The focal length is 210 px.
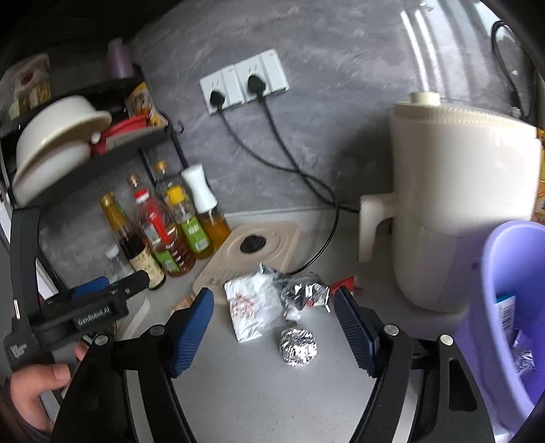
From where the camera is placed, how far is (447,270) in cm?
16.8

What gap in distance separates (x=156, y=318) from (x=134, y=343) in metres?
0.37

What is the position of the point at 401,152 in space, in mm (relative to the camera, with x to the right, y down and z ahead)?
(145, -91, 191)

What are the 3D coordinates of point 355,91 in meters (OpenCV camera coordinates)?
(0.143, -0.245, 0.278)

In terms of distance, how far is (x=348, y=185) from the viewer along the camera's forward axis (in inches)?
15.42

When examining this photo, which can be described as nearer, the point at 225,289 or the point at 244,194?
the point at 225,289

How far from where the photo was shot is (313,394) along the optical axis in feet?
0.62

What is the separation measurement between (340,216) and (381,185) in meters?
0.11

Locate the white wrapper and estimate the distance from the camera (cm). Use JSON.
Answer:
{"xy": [254, 308], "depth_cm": 29.5}

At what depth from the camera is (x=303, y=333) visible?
236 millimetres

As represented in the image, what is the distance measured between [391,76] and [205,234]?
0.51 metres

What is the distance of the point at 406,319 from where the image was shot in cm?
22.6

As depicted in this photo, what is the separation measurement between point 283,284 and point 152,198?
0.33m

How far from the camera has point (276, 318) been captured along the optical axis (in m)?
0.29

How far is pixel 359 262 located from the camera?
345mm

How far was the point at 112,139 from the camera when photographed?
0.874ft

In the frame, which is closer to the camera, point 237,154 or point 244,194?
point 237,154

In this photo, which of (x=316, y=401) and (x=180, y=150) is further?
(x=180, y=150)
